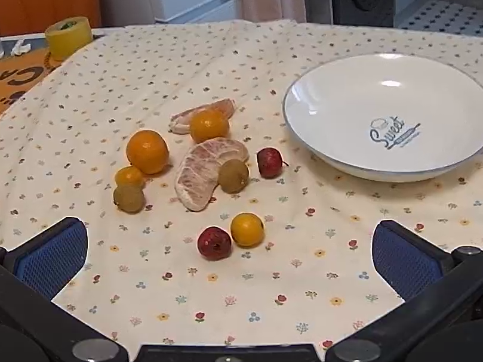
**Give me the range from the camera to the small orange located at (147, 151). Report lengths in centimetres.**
40.5

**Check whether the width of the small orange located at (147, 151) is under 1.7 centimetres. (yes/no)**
No

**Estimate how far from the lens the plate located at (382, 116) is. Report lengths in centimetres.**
43.4

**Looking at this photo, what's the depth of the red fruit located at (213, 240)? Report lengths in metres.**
0.316

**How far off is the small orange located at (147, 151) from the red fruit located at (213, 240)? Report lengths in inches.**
4.9

